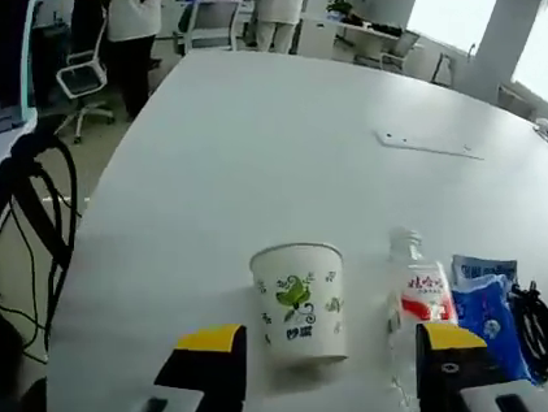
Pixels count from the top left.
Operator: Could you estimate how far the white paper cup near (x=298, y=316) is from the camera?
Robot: 0.161 meters
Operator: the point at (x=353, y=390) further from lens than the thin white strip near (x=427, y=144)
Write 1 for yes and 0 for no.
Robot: 0
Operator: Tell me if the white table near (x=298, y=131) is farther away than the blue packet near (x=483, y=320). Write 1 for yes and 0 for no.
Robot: 1
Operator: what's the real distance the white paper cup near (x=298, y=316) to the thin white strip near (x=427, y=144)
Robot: 0.475 meters
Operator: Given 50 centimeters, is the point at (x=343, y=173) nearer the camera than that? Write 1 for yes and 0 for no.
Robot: 1
